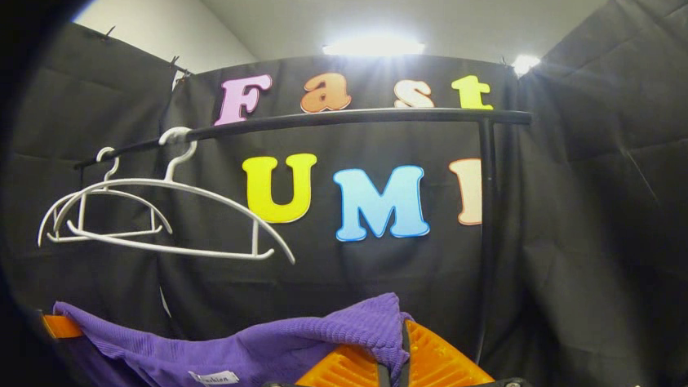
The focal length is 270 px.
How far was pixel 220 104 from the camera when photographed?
3.886ft

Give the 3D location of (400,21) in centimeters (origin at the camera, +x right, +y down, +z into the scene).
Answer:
(46.0, -197.6, 206.5)

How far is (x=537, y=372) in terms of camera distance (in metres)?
0.65

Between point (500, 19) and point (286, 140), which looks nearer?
point (286, 140)

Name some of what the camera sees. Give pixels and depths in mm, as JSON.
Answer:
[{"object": "garment", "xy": [211, 356], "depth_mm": 161}]

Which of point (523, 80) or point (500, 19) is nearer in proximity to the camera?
point (523, 80)

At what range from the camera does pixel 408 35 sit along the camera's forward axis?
2.31m

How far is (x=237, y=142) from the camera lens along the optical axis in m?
1.14

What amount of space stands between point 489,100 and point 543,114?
29.6cm

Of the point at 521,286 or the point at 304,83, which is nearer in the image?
the point at 521,286

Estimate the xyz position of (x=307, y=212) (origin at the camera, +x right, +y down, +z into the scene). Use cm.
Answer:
(-15.3, 8.9, 107.1)

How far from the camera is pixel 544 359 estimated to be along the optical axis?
64.5cm

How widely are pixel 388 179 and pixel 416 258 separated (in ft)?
1.27

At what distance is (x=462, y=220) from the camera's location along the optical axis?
1.01m

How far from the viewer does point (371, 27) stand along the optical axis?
7.295 ft

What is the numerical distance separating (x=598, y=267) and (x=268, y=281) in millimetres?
1252

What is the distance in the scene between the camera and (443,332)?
95.9 centimetres

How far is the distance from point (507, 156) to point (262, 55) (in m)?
3.03
